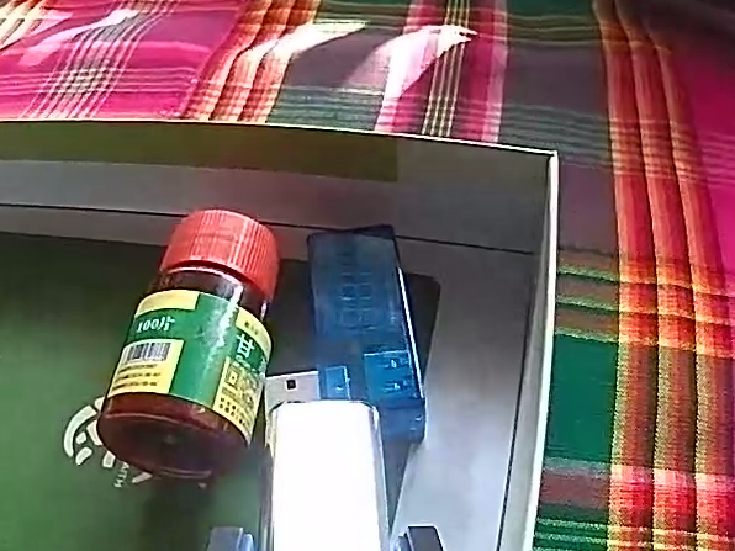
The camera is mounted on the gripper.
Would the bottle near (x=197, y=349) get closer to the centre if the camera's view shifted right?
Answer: no
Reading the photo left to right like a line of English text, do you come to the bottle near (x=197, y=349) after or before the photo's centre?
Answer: before
